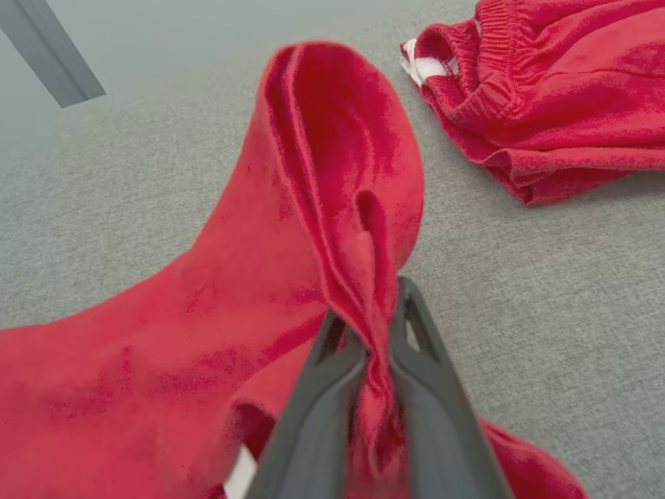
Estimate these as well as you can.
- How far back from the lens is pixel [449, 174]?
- That's 23.3 cm.
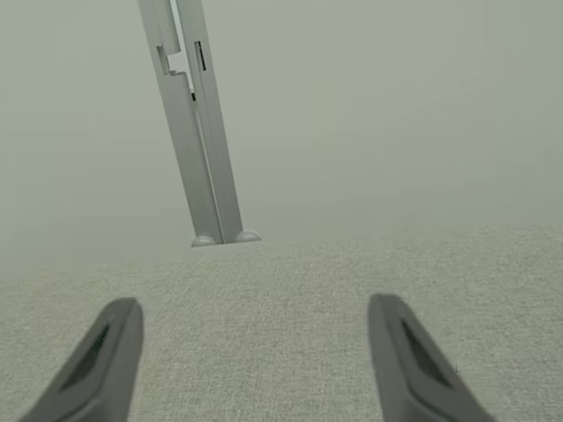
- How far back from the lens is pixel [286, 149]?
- That's 76.2 cm.
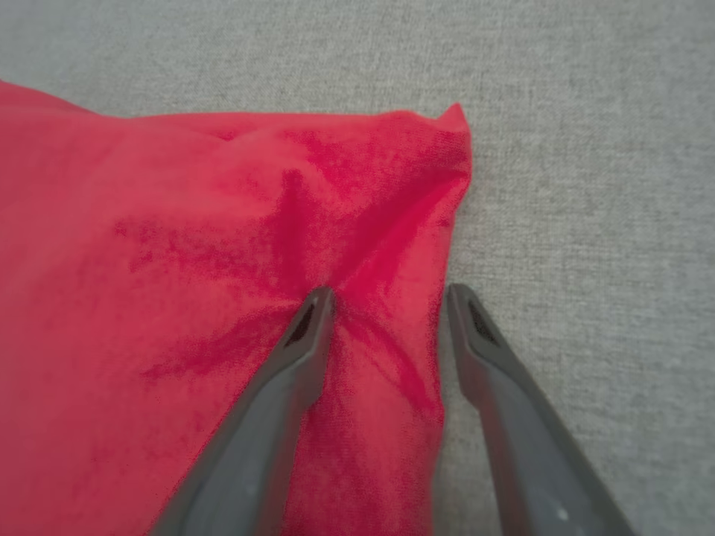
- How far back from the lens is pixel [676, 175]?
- That's 9.3 cm.
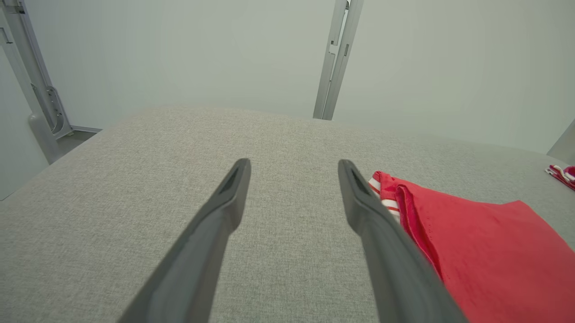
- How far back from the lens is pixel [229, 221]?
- That's 7.6 cm.
